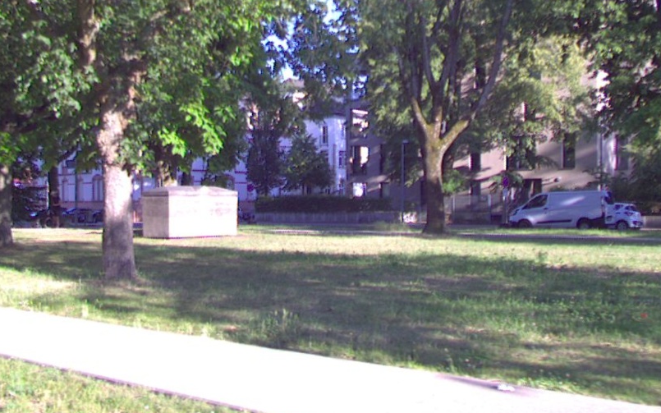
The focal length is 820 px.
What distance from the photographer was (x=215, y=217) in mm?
27026

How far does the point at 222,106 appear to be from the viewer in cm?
3005

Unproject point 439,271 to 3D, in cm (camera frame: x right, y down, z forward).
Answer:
(183, 106, 1384)

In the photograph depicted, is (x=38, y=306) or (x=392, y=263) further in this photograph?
(x=392, y=263)

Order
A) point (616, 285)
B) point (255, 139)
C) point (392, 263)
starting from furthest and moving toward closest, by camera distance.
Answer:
point (255, 139) > point (392, 263) > point (616, 285)

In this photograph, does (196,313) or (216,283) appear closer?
(196,313)

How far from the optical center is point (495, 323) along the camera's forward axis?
789 cm

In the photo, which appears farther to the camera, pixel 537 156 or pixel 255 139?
pixel 255 139

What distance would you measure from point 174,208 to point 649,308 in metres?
18.8

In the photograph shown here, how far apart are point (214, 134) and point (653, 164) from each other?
26201 millimetres

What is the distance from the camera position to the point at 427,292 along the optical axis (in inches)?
429

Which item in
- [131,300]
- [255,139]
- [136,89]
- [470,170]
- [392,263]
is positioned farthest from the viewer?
[255,139]

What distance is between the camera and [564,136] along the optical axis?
169 feet

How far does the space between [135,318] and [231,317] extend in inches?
48.5

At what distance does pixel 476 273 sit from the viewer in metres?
13.9

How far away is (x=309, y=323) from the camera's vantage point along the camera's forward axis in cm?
835

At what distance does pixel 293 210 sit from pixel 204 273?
4653 cm

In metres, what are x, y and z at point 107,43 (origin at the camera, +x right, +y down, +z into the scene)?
(-3.48, -2.48, 12.62)

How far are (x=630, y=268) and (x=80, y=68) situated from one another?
379 inches

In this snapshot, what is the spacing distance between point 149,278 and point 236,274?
1.81 meters

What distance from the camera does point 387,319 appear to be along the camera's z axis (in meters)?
8.51

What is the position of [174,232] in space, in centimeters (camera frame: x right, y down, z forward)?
(-494, 81, 2578)

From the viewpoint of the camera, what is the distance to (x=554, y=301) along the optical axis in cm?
975
